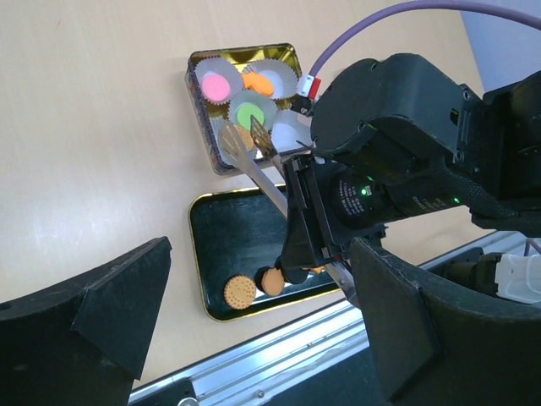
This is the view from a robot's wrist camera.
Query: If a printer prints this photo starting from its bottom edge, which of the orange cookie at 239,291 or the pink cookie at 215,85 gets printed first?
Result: the orange cookie
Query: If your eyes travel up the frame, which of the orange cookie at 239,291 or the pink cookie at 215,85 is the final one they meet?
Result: the pink cookie
